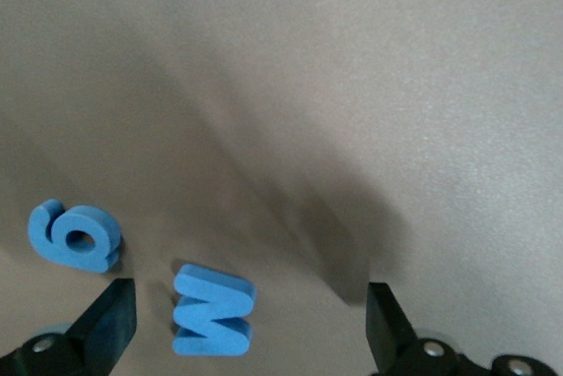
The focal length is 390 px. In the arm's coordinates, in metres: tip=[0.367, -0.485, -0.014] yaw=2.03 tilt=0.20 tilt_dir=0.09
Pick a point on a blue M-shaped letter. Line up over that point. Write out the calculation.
Blue M-shaped letter: pixel (214, 323)
Where the gripper would land: (252, 301)
Offset right in the picture ≈ -0.014 m
Offset up in the picture ≈ -0.002 m
Picture right, in the arm's axes = (cos(yaw), sin(yaw)) = (cos(2.03), sin(2.03)) = (-0.443, 0.896)
Picture up, in the arm's axes = (-sin(yaw), cos(yaw)) = (-0.896, -0.443)
Move = offset right · picture right + offset up · picture up = -0.014 · (-0.443, 0.896) + (-0.002) · (-0.896, -0.443) = (0.008, -0.012) m
Target = tip + move = (0.367, -0.485) + (0.008, -0.012) = (0.375, -0.497) m
Distance to move = √(0.008² + (-0.012)²) = 0.014 m
Lined up before moving (within 0.02 m)? 0.014 < 0.02, so yes
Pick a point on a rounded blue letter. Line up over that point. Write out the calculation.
Rounded blue letter: pixel (74, 236)
Where the gripper would land: (252, 301)
Offset right in the picture ≈ -0.068 m
Offset up in the picture ≈ 0.034 m
Picture right, in the arm's axes = (cos(yaw), sin(yaw)) = (cos(2.03), sin(2.03)) = (-0.443, 0.896)
Picture up, in the arm's axes = (-sin(yaw), cos(yaw)) = (-0.896, -0.443)
Move = offset right · picture right + offset up · picture up = -0.068 · (-0.443, 0.896) + 0.034 · (-0.896, -0.443) = (0.000, -0.076) m
Target = tip + move = (0.367, -0.485) + (0.000, -0.076) = (0.367, -0.561) m
Distance to move = √(0.000² + (-0.076)²) = 0.076 m
Lined up before moving (within 0.02 m)? 0.076 ≥ 0.02, so no
